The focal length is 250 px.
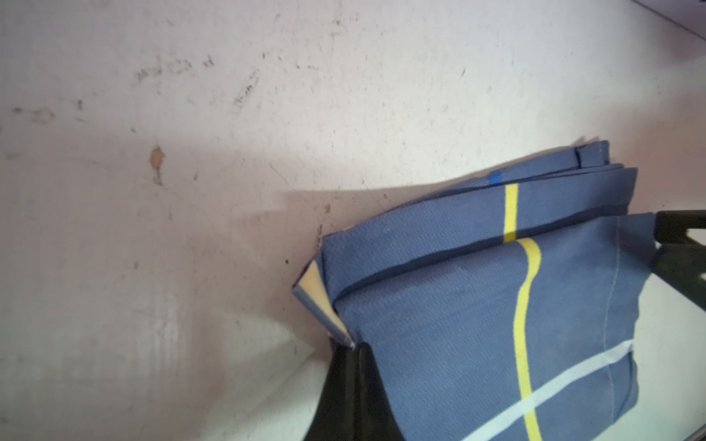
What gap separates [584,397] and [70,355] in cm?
25.9

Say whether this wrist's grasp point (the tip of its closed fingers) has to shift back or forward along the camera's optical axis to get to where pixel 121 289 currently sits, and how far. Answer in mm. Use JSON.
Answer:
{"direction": "back", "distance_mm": 20}

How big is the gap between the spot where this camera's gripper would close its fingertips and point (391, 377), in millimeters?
28

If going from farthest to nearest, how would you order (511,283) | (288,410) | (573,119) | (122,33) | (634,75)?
1. (634,75)
2. (573,119)
3. (511,283)
4. (288,410)
5. (122,33)

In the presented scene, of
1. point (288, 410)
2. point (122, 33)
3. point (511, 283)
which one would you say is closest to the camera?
point (122, 33)

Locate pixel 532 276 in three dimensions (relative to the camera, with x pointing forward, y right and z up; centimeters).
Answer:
(12.9, 9.4, -2.9)

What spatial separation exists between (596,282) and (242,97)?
21.6cm

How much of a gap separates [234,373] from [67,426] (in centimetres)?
4.6

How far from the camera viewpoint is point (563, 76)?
139 mm

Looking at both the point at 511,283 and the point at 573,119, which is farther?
the point at 573,119

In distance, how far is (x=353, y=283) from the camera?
10.1 centimetres

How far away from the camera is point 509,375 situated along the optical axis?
0.133 m

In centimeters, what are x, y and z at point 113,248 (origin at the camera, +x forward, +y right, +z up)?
(7.4, -7.2, -0.9)

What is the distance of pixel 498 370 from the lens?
5.10 inches

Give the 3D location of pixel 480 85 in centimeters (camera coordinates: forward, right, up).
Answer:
(11.8, 6.1, 5.9)

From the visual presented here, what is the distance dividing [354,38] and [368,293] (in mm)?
94

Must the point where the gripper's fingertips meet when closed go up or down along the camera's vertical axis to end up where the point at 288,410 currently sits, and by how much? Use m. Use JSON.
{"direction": "down", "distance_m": 0.022}

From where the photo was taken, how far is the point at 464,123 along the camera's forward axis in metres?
0.116

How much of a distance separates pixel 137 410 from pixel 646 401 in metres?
0.362

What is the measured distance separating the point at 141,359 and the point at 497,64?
18.4 centimetres

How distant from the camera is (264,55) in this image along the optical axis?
0.084 m

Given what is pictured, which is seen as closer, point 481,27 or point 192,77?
point 192,77

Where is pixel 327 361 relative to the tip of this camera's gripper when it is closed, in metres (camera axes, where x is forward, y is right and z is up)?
(0.008, -0.011, -0.006)

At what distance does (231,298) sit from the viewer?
0.087 meters

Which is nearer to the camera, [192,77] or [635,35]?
[192,77]

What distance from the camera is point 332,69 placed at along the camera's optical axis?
0.092m

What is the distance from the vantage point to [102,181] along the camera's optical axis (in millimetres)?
72
